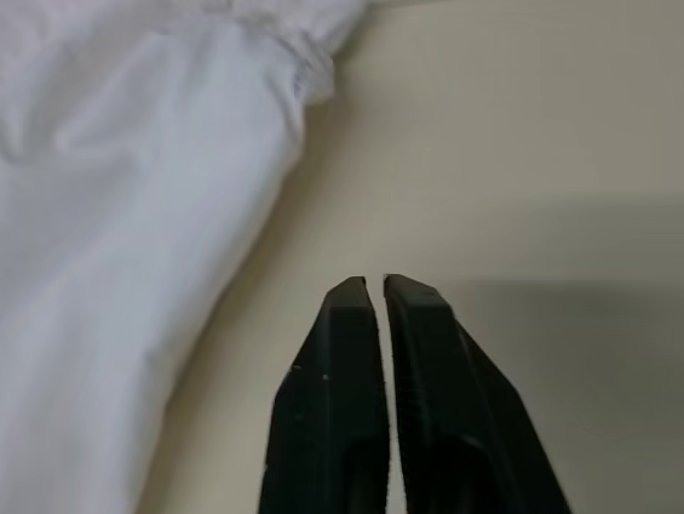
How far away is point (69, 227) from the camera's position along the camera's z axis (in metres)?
0.183

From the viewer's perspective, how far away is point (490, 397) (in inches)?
2.56

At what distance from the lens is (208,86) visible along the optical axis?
0.178 metres

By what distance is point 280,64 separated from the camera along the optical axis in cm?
16.8

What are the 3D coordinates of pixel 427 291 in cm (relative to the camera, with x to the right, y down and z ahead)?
(1.5, 0.6, 8.4)

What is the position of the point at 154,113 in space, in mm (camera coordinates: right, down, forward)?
(-73, -56, 183)

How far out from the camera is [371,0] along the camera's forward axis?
18.4 cm

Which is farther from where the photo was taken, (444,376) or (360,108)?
(360,108)

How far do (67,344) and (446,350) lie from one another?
0.149m

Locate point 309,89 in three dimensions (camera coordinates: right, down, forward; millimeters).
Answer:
(-11, -59, 166)

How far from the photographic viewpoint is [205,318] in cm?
15.6

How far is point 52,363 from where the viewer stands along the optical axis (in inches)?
6.51

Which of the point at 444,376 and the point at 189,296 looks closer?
the point at 444,376

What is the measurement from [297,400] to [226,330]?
0.313 ft

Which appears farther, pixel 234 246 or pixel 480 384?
pixel 234 246

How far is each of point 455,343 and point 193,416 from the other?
10.8 cm

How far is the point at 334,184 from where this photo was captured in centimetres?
15.9

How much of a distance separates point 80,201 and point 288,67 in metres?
0.098

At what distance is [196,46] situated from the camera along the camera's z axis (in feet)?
0.603

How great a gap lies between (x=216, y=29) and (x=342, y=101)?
6.0 cm

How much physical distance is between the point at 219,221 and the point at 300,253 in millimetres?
31
